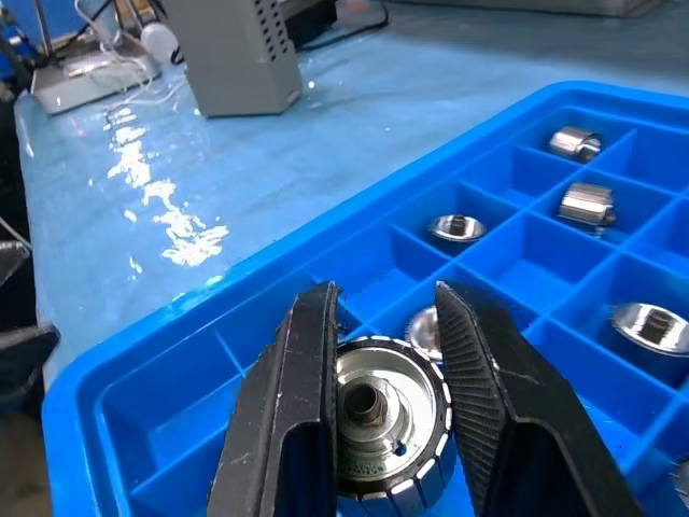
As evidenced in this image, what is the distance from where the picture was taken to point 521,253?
0.225 metres

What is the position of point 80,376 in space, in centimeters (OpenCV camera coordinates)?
(-9.8, 4.5, 16.0)

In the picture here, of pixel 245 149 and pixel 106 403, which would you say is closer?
pixel 106 403

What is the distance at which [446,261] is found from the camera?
0.650ft

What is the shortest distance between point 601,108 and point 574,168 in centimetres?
6.2

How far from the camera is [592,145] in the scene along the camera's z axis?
25.2 cm

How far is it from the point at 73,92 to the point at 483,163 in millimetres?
725

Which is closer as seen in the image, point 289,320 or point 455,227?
point 289,320

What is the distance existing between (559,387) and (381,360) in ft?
0.135

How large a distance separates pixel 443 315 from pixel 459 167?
0.155 metres

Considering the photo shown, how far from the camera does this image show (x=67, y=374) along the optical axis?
16.2cm

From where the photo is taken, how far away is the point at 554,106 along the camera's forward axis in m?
0.267

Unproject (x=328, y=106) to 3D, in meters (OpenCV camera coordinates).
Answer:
(-0.009, -0.177, 0.489)

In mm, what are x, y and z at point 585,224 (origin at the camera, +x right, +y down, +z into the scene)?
(130, -18, 220)

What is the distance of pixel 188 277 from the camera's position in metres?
0.297

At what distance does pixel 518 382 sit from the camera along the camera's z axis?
0.065 metres

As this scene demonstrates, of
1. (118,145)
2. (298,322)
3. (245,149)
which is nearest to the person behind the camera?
(298,322)

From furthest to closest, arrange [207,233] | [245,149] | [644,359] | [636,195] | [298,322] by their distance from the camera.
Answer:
[245,149] > [207,233] > [636,195] > [644,359] > [298,322]

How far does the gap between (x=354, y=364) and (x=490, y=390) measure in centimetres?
3.8

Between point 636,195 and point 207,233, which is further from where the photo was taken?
point 207,233

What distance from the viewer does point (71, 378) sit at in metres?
0.160

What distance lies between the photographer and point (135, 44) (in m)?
0.769

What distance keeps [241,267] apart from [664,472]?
6.63 inches
